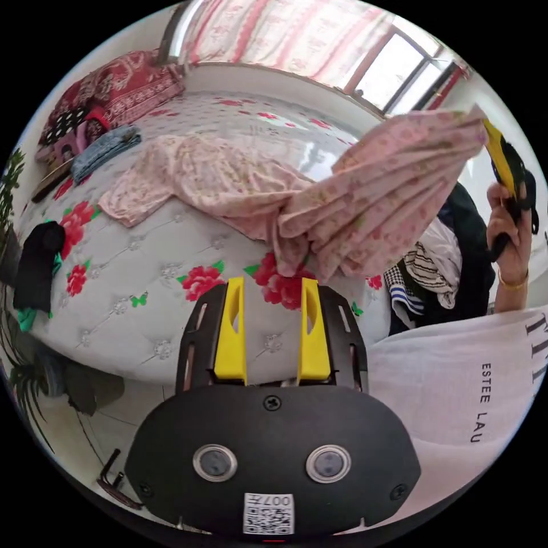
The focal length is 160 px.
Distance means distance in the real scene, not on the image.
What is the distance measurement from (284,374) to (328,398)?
253 millimetres

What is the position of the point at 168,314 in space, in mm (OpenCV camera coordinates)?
(-190, 63, 242)

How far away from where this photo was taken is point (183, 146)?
42.1 centimetres

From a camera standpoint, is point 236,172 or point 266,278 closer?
point 266,278

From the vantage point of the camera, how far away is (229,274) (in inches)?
12.03

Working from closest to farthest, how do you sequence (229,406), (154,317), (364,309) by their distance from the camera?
(229,406) < (154,317) < (364,309)

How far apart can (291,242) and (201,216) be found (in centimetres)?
21.9

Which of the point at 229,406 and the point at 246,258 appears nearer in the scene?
the point at 229,406

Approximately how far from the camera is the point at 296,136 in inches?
27.12

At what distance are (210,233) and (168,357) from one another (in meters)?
0.260

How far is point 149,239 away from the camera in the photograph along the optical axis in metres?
0.279

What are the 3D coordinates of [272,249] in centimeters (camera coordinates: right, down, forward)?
(-0.7, -6.4, 35.5)

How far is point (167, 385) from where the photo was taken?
0.678ft

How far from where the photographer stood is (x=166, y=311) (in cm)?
24.3

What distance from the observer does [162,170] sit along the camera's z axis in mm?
354

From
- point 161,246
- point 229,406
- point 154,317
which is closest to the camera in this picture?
point 229,406

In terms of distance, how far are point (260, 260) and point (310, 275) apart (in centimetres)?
11.9

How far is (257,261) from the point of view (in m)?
0.334

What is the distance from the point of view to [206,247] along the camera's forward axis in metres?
0.313

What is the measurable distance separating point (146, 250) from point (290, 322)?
0.332 meters

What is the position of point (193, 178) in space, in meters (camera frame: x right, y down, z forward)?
(-0.236, -0.286, 0.372)

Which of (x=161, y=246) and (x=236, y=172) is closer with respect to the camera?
(x=161, y=246)

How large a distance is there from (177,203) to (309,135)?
0.945m
